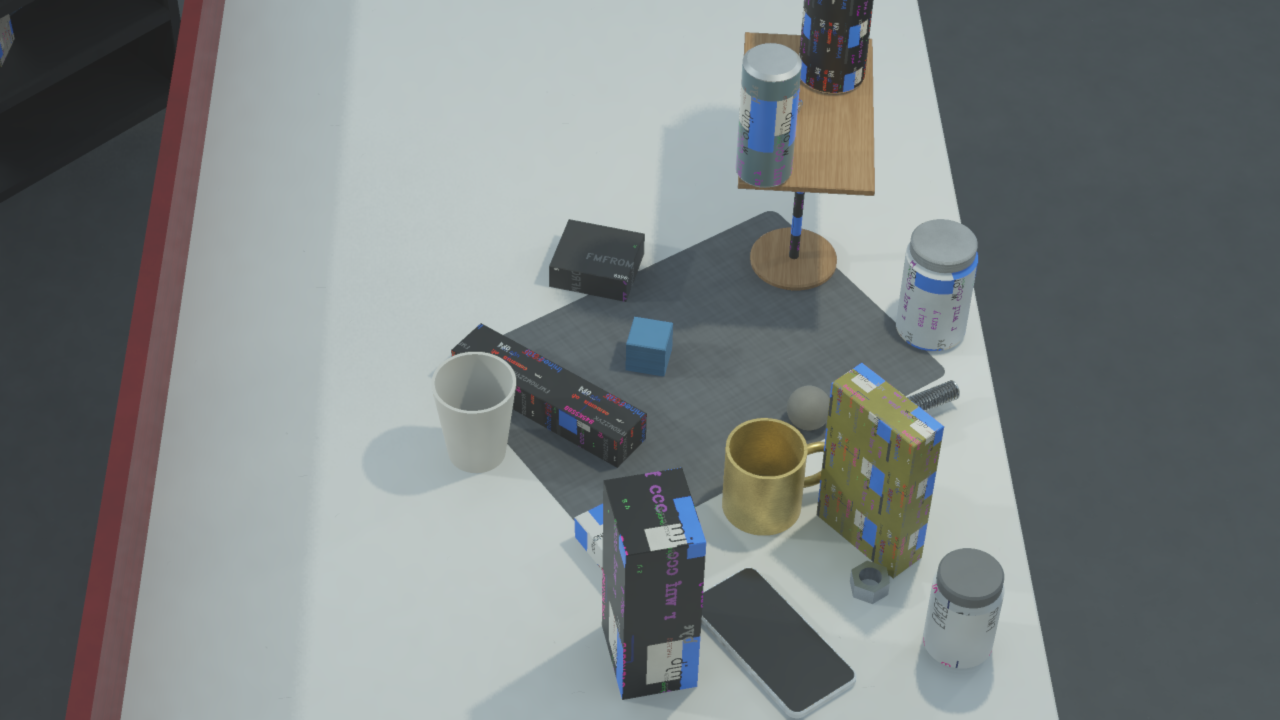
What distance is there between the phone @ x=774, y=643 and the box @ x=597, y=260? I need it in cm. Format: JSON
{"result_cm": 49}
Not the length, the width: how wide is the box @ x=597, y=260? I need it in cm. Format: JSON
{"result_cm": 9}
If I'm looking through this camera, how far away is the phone? I need it in cm. Format: JSON
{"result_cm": 200}
